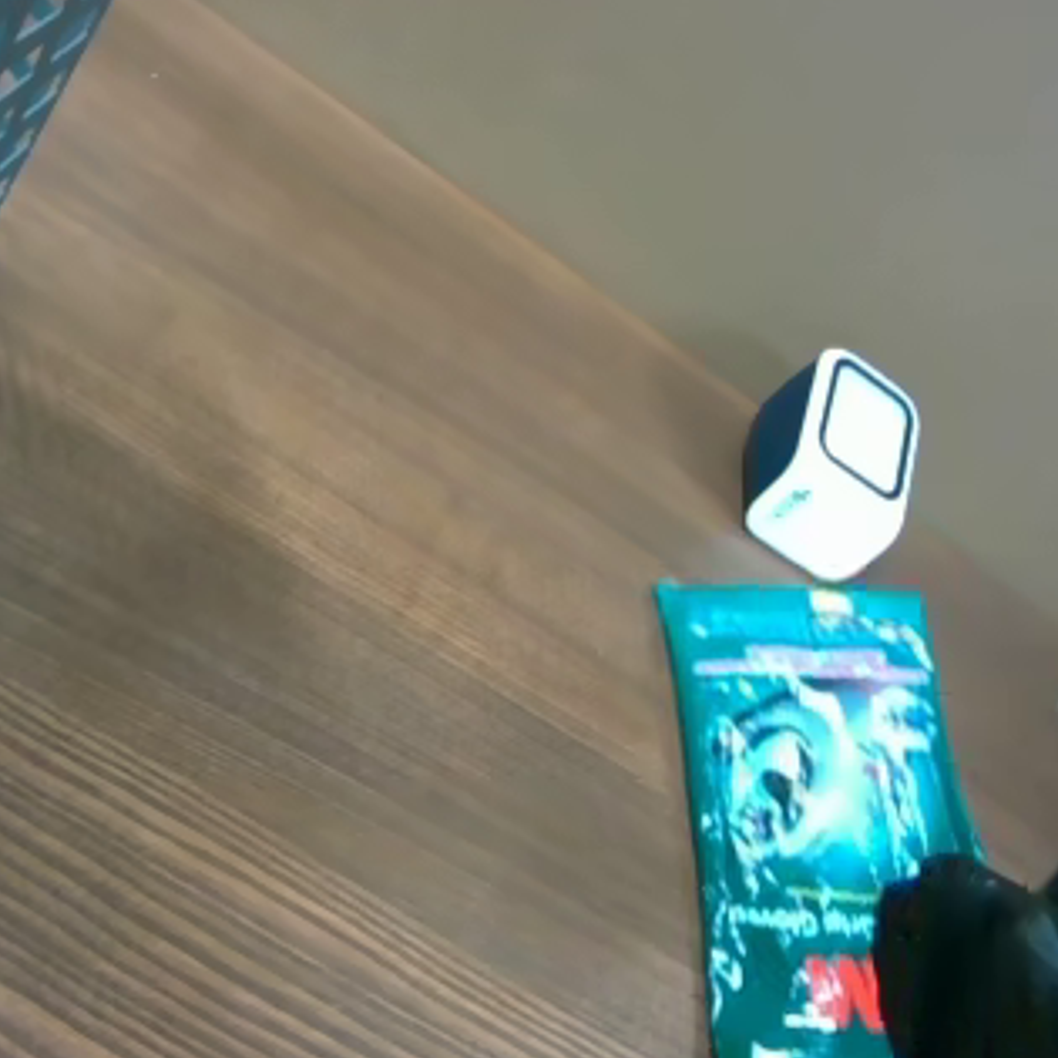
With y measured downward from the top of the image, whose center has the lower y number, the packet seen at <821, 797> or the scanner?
The scanner.

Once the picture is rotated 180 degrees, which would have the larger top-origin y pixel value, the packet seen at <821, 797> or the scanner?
The scanner.

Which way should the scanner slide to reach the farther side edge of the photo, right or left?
Left.

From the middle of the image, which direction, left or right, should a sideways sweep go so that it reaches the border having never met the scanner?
Left.

